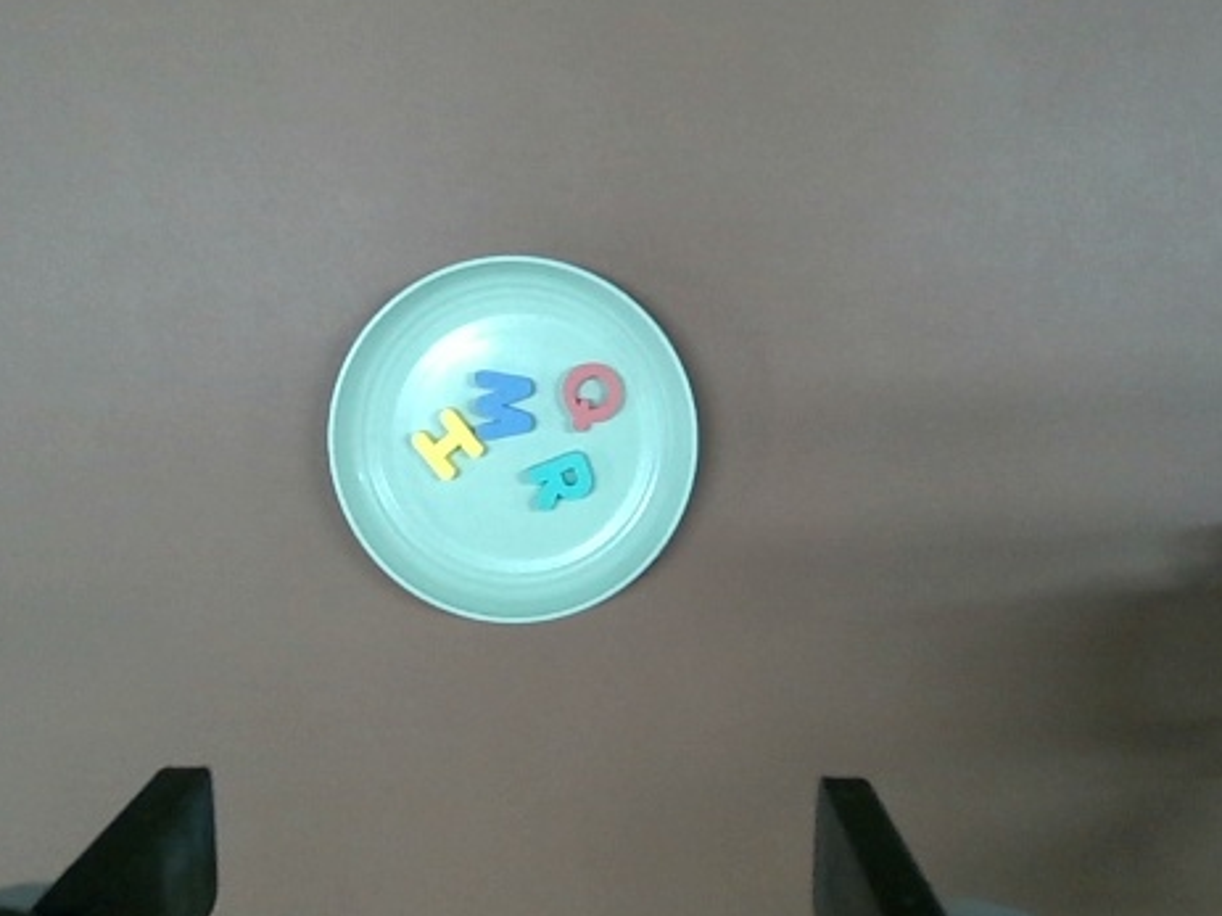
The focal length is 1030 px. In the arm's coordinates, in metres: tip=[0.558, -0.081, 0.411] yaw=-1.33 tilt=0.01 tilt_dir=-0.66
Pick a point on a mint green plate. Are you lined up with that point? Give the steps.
Mint green plate: pixel (547, 521)
Going straight down, the gripper lands at: (560, 492)
Gap right in the image ≈ -0.007 m
Gap up in the image ≈ -0.016 m
Image right, in the arm's axes = (cos(yaw), sin(yaw)) = (cos(-1.33), sin(-1.33)) = (0.238, -0.971)
Image up, in the arm's axes = (-sin(yaw), cos(yaw)) = (0.971, 0.238)
Move = gap right × image right + gap up × image up = -0.007 × (0.238, -0.971) + (-0.016) × (0.971, 0.238) = (-0.017, 0.003) m
New position = tip + move = (0.558, -0.081) + (-0.017, 0.003) = (0.541, -0.078) m
Distance to move = √((-0.017)² + 0.003²) = 0.017 m
Lined up (within 0.02 m)? 0.017 < 0.02, so yes
